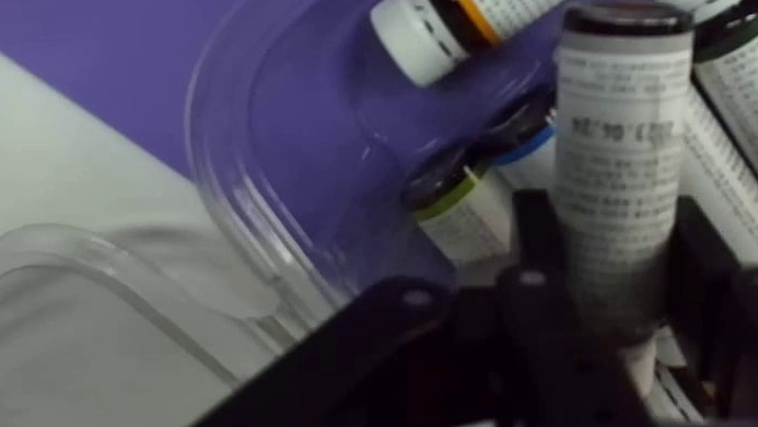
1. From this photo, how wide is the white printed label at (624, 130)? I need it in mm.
22 mm
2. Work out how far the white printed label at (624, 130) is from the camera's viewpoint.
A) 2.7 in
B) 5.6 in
B)
